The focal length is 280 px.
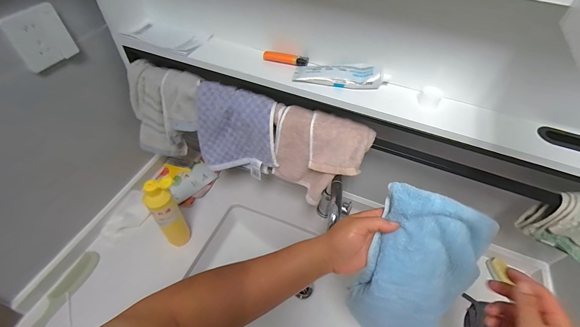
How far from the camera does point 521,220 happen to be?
516mm

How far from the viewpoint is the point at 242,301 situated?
35.9 centimetres

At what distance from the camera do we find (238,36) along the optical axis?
1.986 ft

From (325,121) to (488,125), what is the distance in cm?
25.5

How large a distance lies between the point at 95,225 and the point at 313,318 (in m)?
0.669

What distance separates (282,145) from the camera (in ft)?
1.870

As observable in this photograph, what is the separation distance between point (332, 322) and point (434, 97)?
717 millimetres

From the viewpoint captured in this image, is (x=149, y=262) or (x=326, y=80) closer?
(x=326, y=80)

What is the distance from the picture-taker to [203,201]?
0.822 m

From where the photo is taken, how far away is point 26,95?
482mm

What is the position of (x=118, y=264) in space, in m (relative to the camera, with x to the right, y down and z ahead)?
(-0.409, 0.241, 0.675)

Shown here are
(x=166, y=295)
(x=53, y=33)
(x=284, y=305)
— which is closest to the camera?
(x=166, y=295)

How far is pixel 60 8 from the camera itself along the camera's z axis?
1.437 feet

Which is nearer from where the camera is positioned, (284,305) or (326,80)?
(326,80)

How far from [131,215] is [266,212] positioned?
363mm

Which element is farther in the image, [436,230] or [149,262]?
[149,262]

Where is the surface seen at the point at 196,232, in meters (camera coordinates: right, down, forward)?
(-0.252, 0.185, 0.762)

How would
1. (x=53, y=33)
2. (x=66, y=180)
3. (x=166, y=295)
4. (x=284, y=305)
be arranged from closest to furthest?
(x=166, y=295)
(x=53, y=33)
(x=66, y=180)
(x=284, y=305)

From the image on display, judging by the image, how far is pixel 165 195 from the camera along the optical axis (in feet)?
1.879

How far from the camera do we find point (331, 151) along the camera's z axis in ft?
1.725

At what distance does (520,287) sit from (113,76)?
0.823 metres

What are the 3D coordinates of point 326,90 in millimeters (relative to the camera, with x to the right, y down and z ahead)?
(63, -126, 490)

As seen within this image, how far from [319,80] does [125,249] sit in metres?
0.620
